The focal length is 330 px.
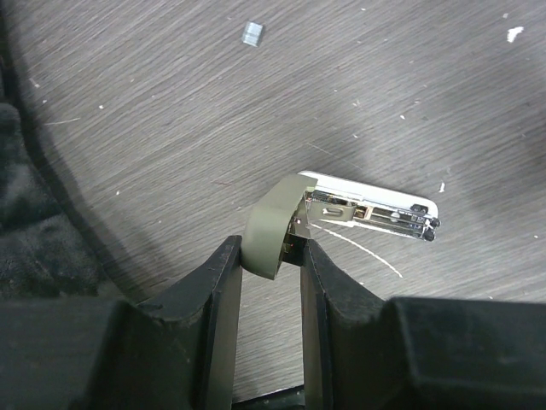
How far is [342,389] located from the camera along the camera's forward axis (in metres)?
0.062

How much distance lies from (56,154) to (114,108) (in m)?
0.072

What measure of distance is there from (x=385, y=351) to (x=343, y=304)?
1.38 inches

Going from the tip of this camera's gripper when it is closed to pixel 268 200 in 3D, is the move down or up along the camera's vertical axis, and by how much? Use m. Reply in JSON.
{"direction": "up", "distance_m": 0.019}

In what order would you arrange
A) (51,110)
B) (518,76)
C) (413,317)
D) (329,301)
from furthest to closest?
(51,110)
(518,76)
(329,301)
(413,317)

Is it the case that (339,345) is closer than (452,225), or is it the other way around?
(339,345)

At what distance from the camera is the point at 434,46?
0.224 m

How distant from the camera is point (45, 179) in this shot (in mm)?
301

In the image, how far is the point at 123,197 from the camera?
0.949 ft

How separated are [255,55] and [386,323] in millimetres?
244

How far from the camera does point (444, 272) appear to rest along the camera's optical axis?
0.814 ft

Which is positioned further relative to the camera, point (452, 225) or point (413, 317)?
point (452, 225)

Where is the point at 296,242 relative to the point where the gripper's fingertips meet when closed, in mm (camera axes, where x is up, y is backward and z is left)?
(2, 14, -12)

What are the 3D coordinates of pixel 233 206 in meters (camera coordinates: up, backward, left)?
(0.000, -0.271, 0.032)

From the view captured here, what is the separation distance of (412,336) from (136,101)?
0.287 metres

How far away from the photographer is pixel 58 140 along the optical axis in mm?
292

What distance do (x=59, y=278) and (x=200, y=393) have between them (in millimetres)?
211

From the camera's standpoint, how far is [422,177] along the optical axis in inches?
9.43

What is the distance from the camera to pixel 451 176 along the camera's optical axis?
0.773ft

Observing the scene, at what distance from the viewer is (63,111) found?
28.6 cm

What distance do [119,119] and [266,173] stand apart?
5.24 inches

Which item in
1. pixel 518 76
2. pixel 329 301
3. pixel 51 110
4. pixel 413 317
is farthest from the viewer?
pixel 51 110

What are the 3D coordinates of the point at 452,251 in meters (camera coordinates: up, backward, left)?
(-0.033, -0.244, -0.132)

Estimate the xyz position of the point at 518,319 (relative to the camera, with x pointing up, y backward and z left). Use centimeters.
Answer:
(-1.1, -3.4, -2.5)

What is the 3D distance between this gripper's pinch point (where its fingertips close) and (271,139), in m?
0.126

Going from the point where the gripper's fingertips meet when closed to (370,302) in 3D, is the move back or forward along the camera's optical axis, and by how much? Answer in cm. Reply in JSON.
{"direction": "back", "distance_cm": 7.2}

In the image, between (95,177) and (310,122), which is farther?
(95,177)
